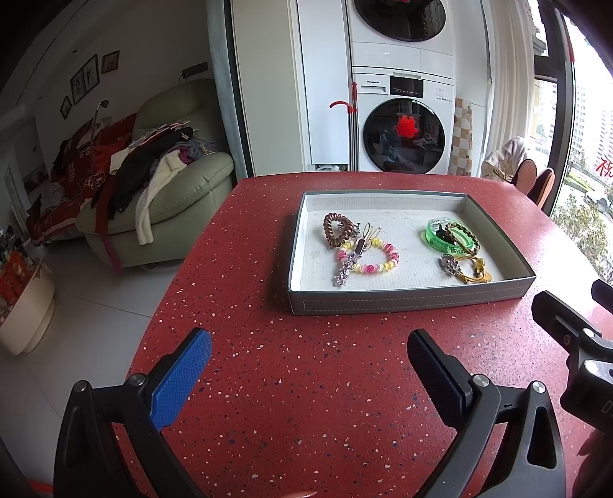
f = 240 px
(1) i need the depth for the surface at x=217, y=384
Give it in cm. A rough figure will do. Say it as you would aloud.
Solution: Eighteen centimetres.
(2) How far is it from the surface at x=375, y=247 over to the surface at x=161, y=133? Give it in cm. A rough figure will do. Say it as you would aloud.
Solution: One hundred twenty-three centimetres.
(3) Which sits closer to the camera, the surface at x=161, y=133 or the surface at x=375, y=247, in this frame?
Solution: The surface at x=375, y=247.
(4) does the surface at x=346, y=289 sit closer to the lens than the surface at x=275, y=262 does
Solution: Yes.
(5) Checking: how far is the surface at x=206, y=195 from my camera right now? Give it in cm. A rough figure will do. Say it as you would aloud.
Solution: Eighty-nine centimetres.
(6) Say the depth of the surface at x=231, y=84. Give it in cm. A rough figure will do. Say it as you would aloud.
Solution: Eighty-two centimetres.
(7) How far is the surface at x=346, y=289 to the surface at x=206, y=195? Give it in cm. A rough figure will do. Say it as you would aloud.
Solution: Eighty-five centimetres.
